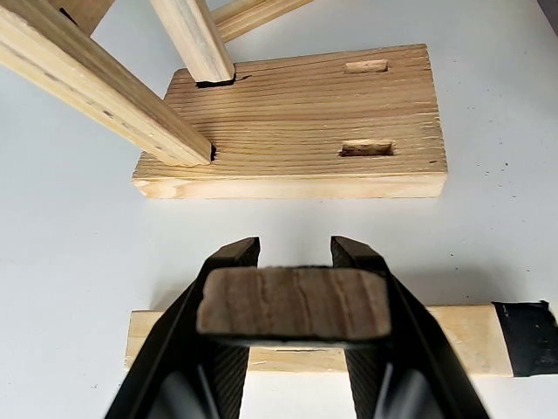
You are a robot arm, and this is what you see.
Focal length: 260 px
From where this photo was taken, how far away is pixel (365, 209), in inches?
7.3 in
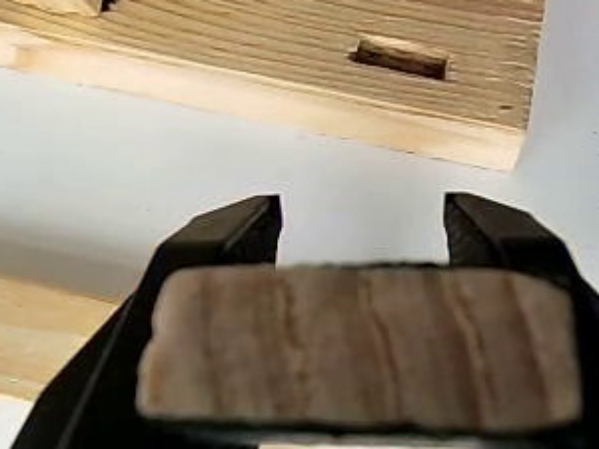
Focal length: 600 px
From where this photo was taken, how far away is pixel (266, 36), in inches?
9.1 in
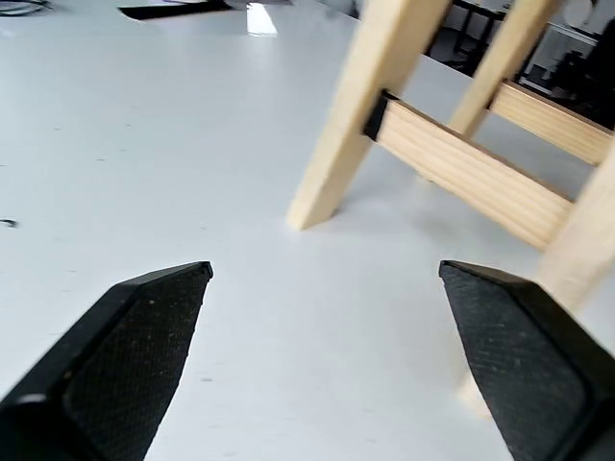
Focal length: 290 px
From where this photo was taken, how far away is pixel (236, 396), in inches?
5.9 in
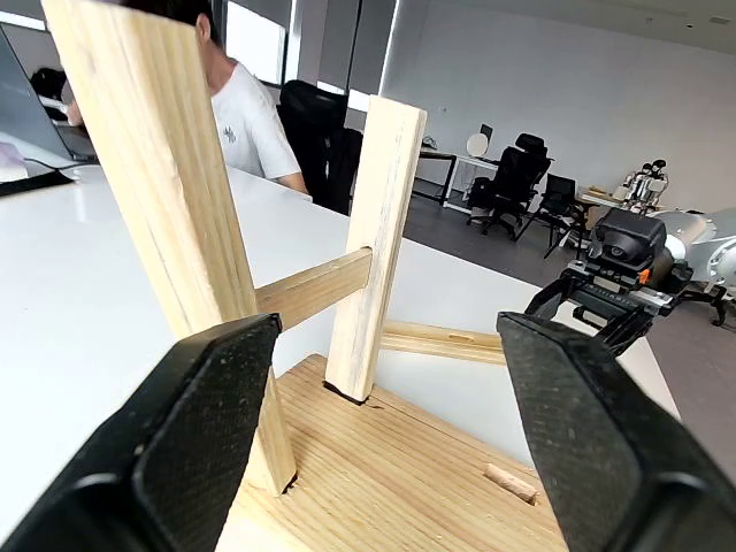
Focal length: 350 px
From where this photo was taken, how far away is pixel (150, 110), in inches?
3.4 in
